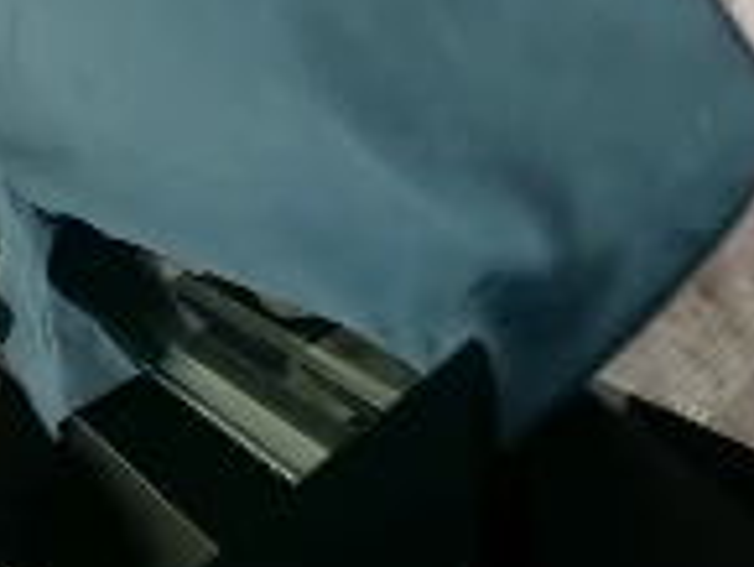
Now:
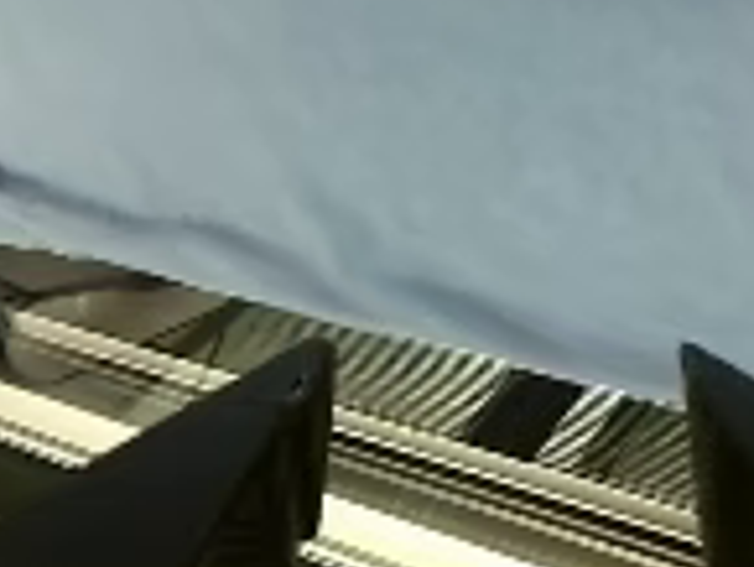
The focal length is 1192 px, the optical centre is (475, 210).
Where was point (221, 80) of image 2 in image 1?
out of view
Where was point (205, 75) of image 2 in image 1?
out of view
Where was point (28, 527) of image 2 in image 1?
on the gripper
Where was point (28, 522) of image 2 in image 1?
on the gripper
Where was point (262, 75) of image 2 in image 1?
out of view
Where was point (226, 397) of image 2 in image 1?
on the gripper
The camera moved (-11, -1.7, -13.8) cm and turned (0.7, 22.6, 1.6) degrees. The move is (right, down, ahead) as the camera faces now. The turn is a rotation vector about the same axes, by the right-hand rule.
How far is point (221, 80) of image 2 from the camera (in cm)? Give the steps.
Same point in image 1: out of view, so can't triangulate
Depth: about 36.2 cm
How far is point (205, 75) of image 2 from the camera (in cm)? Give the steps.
Same point in image 1: out of view, so can't triangulate
Depth: about 36.5 cm
